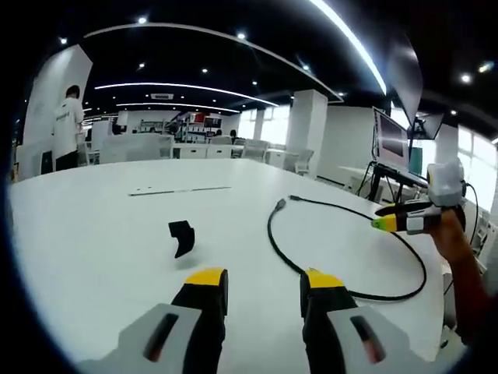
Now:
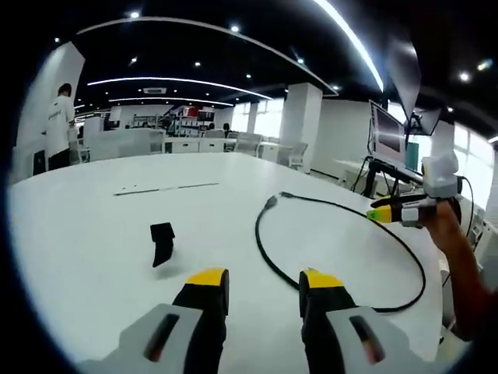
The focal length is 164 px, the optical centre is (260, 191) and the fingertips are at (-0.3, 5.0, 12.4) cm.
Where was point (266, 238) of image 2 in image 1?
[279, 237]
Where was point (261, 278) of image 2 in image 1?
[268, 276]
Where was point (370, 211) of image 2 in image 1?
[376, 219]
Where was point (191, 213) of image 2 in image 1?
[206, 213]
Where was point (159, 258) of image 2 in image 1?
[182, 249]
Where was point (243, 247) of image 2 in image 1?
[255, 245]
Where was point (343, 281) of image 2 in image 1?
[344, 281]
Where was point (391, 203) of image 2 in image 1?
[396, 212]
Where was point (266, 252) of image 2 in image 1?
[280, 249]
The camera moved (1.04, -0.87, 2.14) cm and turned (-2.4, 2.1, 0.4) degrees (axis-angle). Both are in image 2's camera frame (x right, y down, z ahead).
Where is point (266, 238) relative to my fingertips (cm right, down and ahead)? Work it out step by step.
Match in image 1: (279, 237)
Lens distortion: small
Corrected for the turn = (279, 237) rotated by (2.4, -2.1, -0.4) degrees = (273, 229)
Disparity in y = 229 - 238 = -9 px, too small to triangulate
Depth by eye ≈ 23.4 cm
Right of the camera ≈ 1.0 cm
Down from the camera ≈ 6.9 cm
From the fingertips = (right, down, depth) - fingertips = (1.0, 6.9, 23.4) - (-0.3, 5.0, 12.4) = (1.3, 1.9, 11.0) cm
Is that point where the fingertips would close? no
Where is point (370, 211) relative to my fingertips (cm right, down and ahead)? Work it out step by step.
Match in image 1: (376, 219)
Lens distortion: too large to triangulate
Depth by eye ≈ 23.1 cm
Right of the camera ≈ 18.7 cm
Down from the camera ≈ 3.4 cm
From the fingertips = (right, down, depth) - fingertips = (18.7, 3.4, 23.1) - (-0.3, 5.0, 12.4) = (19.0, -1.6, 10.7) cm
Is that point where the fingertips would close? no
